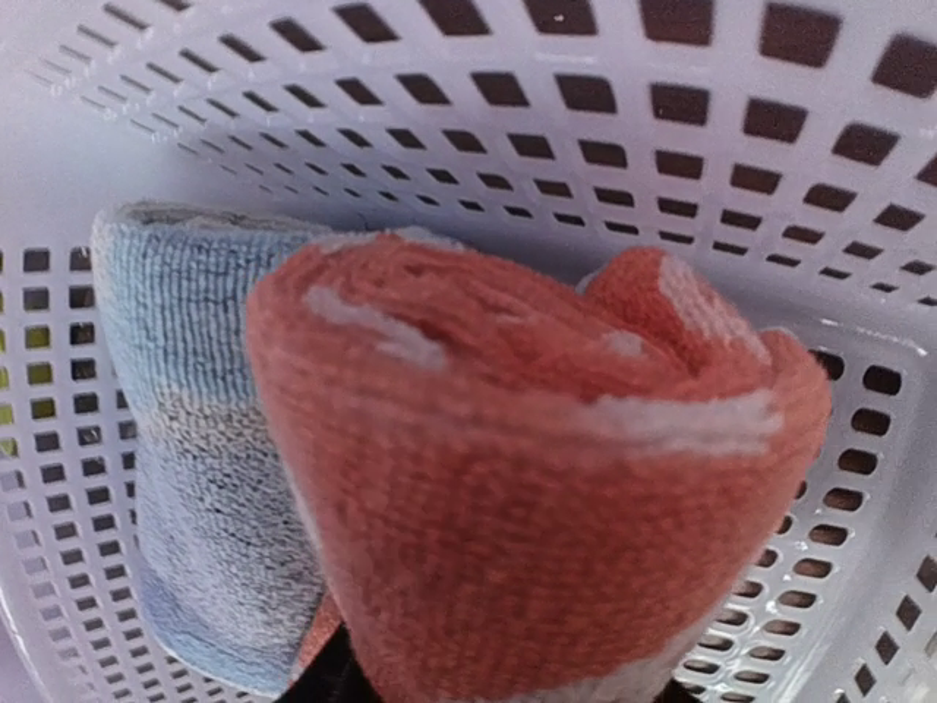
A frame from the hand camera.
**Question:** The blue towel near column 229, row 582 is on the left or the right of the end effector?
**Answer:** left

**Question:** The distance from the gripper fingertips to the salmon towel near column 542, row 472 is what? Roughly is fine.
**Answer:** 6 centimeters

